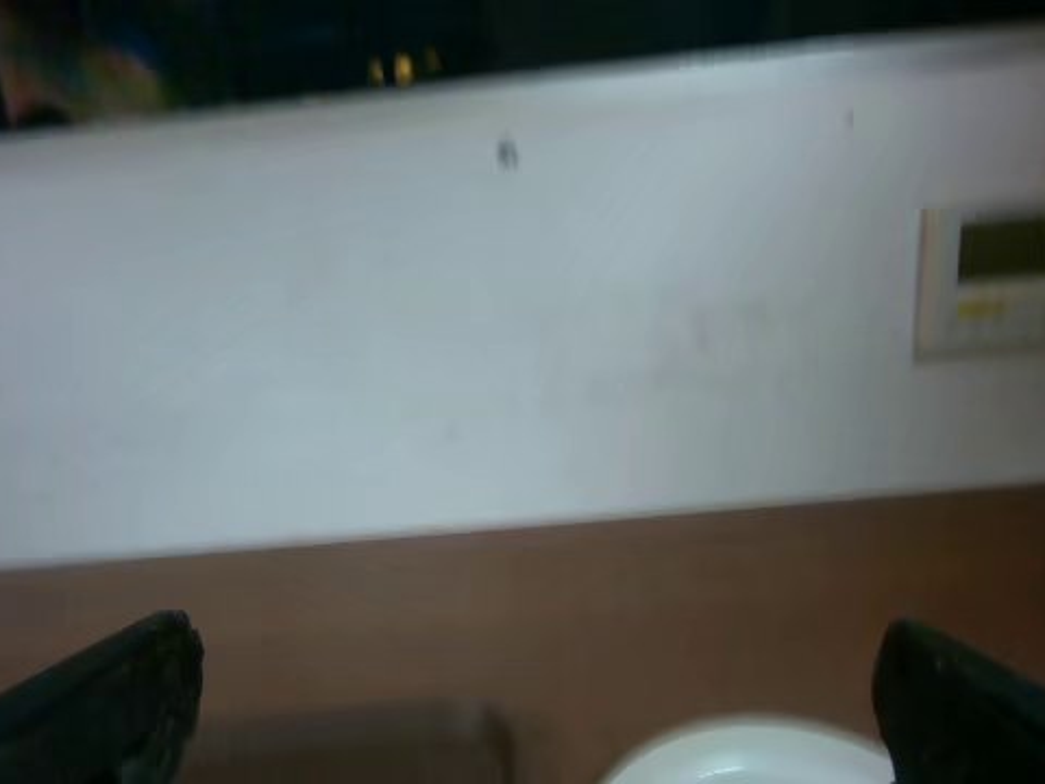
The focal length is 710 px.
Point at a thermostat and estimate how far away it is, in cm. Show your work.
Position in the image: (1009, 271)
Endpoints: (999, 205), (999, 349)
Span in the image = 349 - 205 = 144 px
True span ≈ 12.6 cm
Distance from the camera = focal length · true span / span in the image = 710 · 12.6 / 144 = 62.1 cm
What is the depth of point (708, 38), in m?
0.574
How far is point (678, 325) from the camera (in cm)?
62.9
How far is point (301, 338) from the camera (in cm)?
63.1
